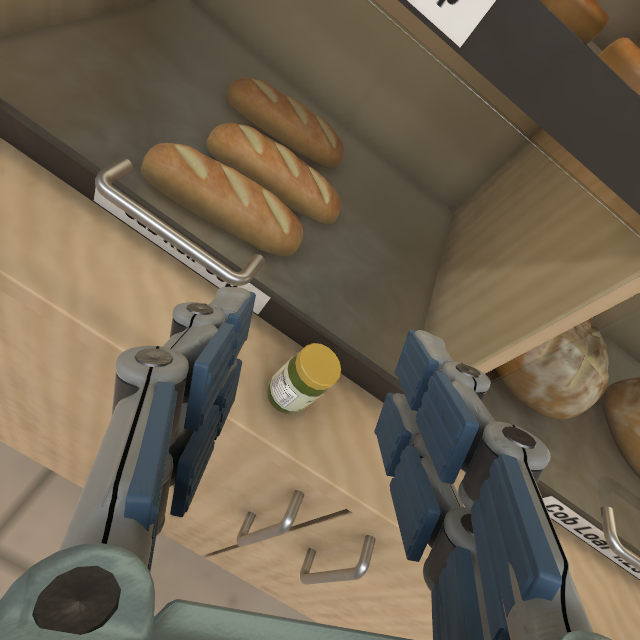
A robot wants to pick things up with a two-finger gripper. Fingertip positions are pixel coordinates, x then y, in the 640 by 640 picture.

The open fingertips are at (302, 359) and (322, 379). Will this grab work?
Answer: No

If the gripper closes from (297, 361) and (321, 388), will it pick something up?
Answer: No

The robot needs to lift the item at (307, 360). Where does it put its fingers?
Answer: [[282, 351], [327, 404]]

